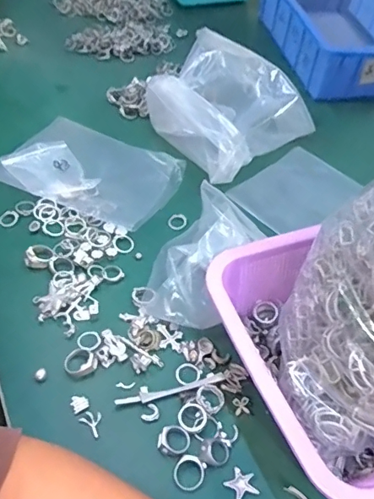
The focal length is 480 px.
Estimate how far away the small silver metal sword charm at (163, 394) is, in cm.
41.4
